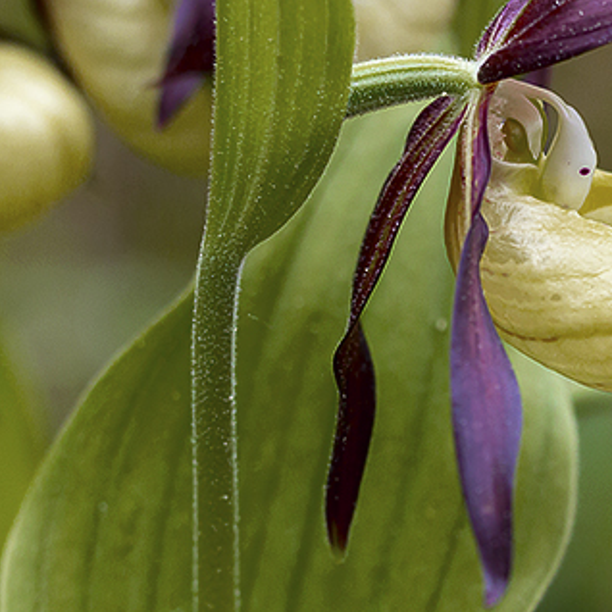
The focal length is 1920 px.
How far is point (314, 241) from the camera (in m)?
0.21
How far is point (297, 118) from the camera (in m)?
0.16
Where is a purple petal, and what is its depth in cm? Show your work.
Location: (484, 389)
Edge pixels: (480, 97), (491, 605)
Size in pixels = √((491 − 480)² + (605 − 97)²) = 508 px
Actual size ≈ 4.6 cm
Depth = focal length × actual size ÷ size in pixels = 1920 × 4.6 ÷ 508 = 17.4 cm
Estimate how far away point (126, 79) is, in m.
0.24
